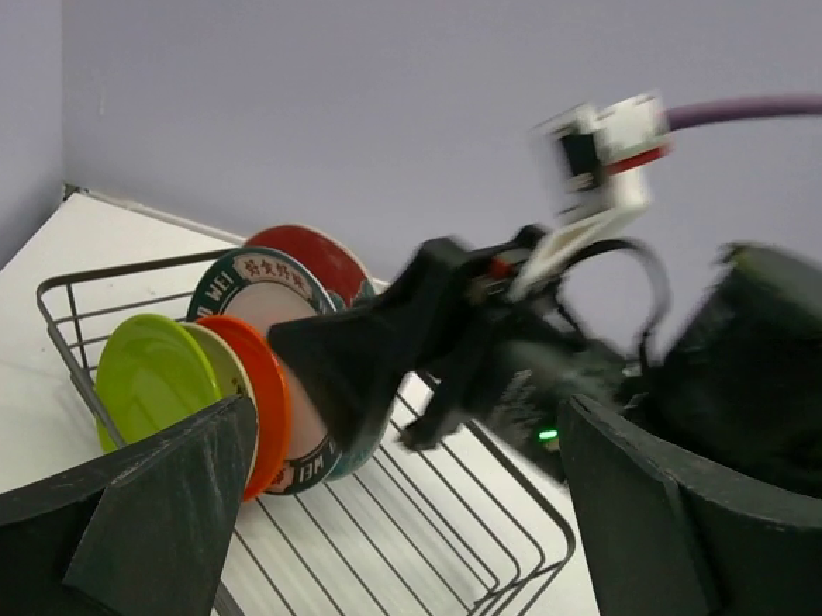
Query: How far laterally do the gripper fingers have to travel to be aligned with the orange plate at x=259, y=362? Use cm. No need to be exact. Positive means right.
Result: -12
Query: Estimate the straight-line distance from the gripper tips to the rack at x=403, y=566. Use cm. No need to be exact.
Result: 38
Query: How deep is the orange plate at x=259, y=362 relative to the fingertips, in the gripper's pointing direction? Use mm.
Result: 164
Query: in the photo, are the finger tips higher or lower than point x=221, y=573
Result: higher
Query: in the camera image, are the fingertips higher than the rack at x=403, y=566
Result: yes
